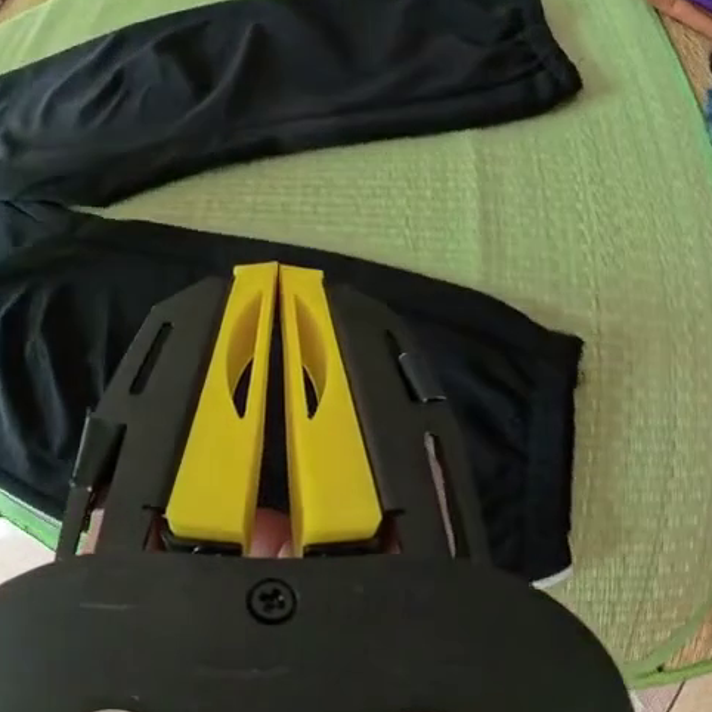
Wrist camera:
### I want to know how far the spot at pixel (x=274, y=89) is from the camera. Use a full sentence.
The camera is separated from the spot at pixel (x=274, y=89) by 31.1 cm.

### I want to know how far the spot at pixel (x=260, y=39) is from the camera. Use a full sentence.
The camera is separated from the spot at pixel (x=260, y=39) by 32.3 cm.

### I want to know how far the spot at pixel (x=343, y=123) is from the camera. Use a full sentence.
The camera is separated from the spot at pixel (x=343, y=123) by 29.5 cm.

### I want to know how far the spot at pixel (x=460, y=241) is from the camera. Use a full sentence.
The camera is separated from the spot at pixel (x=460, y=241) by 28.3 cm.

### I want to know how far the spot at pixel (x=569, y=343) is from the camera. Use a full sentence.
The camera is separated from the spot at pixel (x=569, y=343) by 25.6 cm.

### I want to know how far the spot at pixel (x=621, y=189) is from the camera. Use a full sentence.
The camera is separated from the spot at pixel (x=621, y=189) by 27.4 cm.

